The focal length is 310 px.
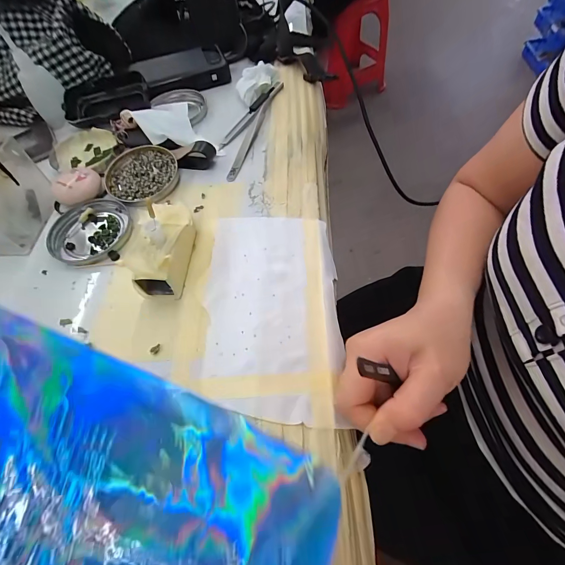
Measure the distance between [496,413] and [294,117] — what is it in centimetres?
37.8

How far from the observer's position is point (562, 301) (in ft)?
0.626

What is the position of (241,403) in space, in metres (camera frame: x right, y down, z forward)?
(-0.029, 0.086, 0.217)

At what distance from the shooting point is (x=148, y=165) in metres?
0.348

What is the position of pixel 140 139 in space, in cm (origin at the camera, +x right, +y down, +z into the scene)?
(-16.6, -16.7, 36.1)

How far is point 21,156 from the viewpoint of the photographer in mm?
296

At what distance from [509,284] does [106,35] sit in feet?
1.903

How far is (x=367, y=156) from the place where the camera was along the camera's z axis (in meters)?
1.613

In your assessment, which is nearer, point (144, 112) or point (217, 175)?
point (217, 175)

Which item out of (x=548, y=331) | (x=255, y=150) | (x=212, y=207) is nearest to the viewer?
(x=548, y=331)

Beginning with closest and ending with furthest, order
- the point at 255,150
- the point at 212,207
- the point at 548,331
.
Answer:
the point at 548,331
the point at 212,207
the point at 255,150

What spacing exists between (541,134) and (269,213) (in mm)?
229

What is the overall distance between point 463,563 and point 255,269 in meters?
0.481

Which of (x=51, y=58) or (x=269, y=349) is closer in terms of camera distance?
(x=269, y=349)

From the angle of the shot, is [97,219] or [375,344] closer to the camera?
[375,344]

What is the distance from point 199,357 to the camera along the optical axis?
23.7cm

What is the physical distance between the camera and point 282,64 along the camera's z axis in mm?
448

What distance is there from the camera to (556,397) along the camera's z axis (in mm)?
194

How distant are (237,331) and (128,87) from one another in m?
0.373

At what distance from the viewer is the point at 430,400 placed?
181 mm

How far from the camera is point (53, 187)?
0.325 m

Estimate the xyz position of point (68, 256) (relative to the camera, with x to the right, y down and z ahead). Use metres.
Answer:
(-0.209, -0.025, 0.301)

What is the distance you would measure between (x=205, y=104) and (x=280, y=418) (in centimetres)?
40.8
